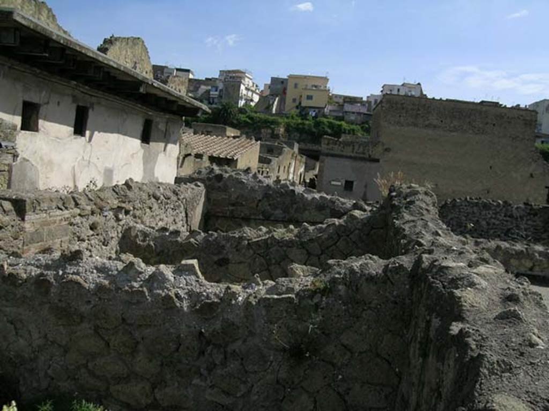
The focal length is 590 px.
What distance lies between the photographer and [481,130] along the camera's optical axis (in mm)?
29750

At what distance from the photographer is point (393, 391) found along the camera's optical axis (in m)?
3.54

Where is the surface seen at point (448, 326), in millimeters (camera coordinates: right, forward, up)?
(804, 2721, -561)

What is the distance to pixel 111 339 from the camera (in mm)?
3756

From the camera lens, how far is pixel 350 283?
12.1 feet

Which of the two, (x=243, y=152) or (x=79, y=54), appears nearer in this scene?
(x=79, y=54)

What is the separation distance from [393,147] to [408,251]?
2516 cm

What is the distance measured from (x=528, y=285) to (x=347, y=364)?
1.17 m

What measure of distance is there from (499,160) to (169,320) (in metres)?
29.2

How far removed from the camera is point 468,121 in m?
29.7

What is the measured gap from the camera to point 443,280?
3168 millimetres

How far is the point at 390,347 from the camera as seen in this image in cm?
360

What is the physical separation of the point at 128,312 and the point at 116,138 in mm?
5968

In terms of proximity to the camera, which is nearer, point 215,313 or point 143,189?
point 215,313

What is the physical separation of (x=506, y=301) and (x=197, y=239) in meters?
4.54

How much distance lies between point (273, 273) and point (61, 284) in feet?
11.4

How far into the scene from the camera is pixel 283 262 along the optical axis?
23.2 feet

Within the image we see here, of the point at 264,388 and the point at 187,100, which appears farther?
the point at 187,100

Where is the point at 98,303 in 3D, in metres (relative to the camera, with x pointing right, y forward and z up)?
(-1.12, 3.77, -0.63)

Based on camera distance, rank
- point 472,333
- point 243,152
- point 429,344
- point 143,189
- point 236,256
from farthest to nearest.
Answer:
point 243,152
point 143,189
point 236,256
point 429,344
point 472,333

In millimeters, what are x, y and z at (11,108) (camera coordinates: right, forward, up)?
(-2906, 6504, 1075)

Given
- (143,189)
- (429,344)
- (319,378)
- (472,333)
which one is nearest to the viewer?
(472,333)

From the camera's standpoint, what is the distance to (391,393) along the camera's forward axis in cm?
354
